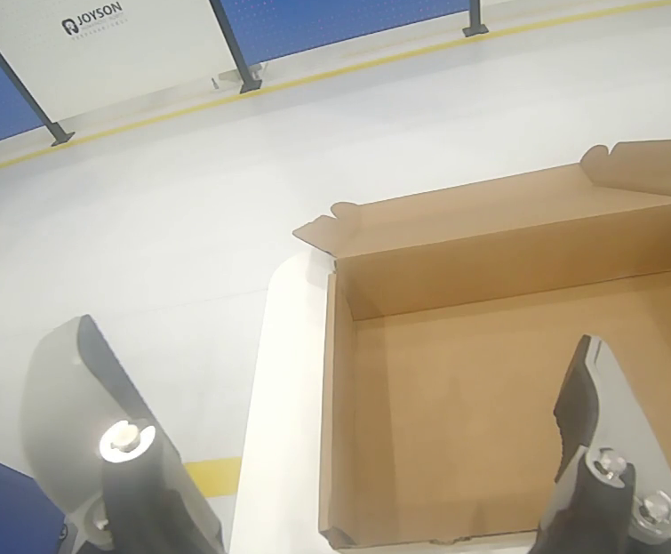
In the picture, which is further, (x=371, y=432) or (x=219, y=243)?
(x=219, y=243)

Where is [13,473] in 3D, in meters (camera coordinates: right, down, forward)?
(-0.823, 0.498, 1.066)

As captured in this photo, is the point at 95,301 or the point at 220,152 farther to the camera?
the point at 220,152

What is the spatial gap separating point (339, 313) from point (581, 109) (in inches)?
80.00

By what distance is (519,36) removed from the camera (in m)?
2.621

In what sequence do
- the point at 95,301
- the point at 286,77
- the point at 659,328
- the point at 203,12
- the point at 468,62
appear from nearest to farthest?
the point at 659,328, the point at 95,301, the point at 468,62, the point at 203,12, the point at 286,77

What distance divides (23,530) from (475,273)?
1.304 m

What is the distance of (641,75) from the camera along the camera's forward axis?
77.45 inches

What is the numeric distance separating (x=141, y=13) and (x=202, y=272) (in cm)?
200.3

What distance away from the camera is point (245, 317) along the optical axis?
62.11 inches

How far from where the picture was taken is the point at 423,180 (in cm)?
181.1

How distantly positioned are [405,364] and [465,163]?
5.335ft

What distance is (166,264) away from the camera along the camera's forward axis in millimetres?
1937

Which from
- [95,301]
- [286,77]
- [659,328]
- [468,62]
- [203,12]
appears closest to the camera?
[659,328]

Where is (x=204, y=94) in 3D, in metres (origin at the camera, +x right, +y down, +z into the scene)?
(-0.935, -1.304, 3.245)

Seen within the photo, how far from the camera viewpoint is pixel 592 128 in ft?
5.750

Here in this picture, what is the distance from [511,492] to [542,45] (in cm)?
285.2

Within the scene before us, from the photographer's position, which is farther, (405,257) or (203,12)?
(203,12)

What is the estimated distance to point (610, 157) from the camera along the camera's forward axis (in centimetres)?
49.1

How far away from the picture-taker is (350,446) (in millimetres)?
305

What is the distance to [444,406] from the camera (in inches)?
12.92

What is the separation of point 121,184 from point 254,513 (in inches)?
106.44

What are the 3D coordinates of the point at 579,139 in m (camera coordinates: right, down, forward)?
(1.013, -0.575, 1.724)
